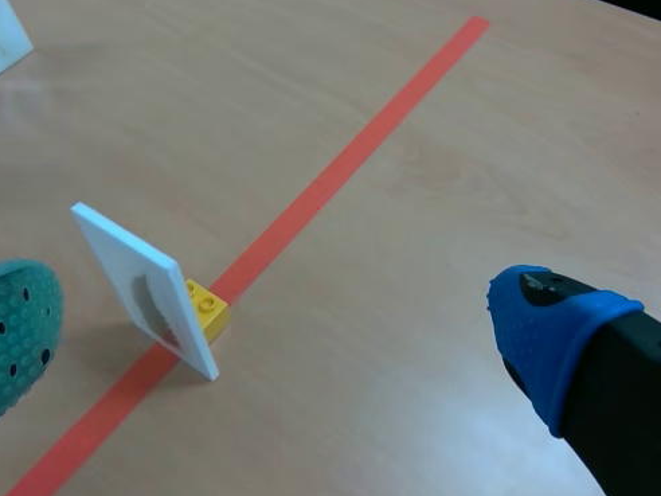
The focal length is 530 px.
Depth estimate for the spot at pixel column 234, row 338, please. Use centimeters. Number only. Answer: 32.0
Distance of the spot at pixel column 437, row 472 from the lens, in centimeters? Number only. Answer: 27.9
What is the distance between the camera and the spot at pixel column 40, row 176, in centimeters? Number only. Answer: 38.8
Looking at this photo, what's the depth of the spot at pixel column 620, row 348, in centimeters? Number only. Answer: 7.9
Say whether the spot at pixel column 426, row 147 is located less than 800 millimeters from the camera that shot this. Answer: yes
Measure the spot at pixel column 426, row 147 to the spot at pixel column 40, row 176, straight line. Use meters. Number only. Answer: 0.291
